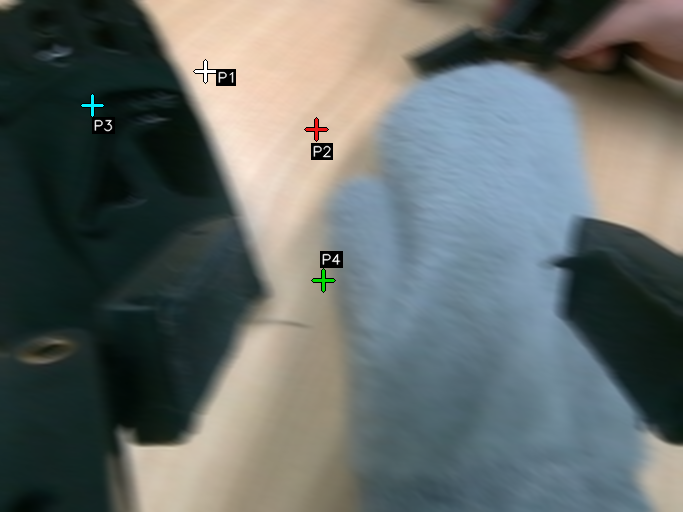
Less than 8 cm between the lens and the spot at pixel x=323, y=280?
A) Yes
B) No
B)

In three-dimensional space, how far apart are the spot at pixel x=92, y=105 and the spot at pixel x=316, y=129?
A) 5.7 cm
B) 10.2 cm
B)

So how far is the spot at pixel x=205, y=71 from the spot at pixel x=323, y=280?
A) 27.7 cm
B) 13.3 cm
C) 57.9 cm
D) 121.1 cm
B)

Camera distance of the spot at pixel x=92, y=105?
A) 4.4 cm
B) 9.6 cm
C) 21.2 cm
C)

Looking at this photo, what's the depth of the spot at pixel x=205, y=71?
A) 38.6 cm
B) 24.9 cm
B)

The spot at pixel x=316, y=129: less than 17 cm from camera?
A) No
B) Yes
A)

